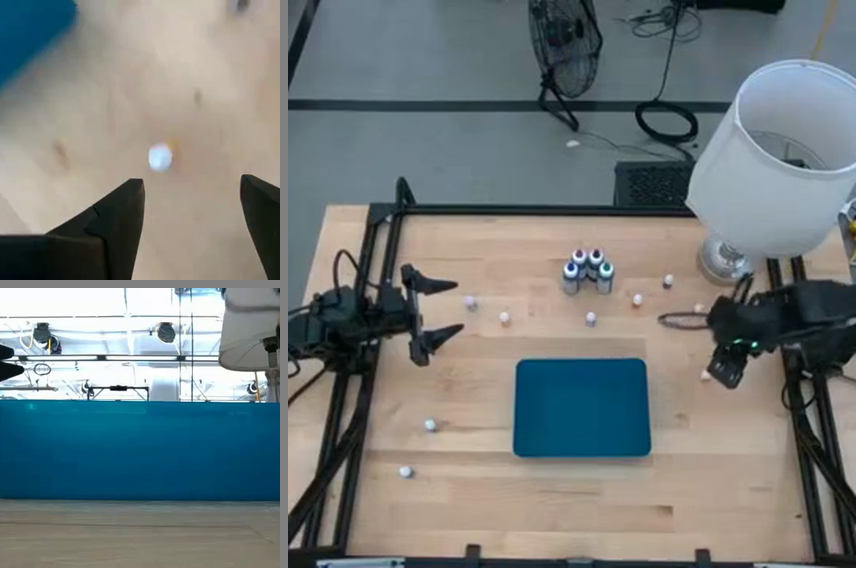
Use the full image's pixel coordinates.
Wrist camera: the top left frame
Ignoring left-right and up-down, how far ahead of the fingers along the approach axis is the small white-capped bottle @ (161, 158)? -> 96 millimetres
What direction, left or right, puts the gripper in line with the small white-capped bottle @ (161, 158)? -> Left
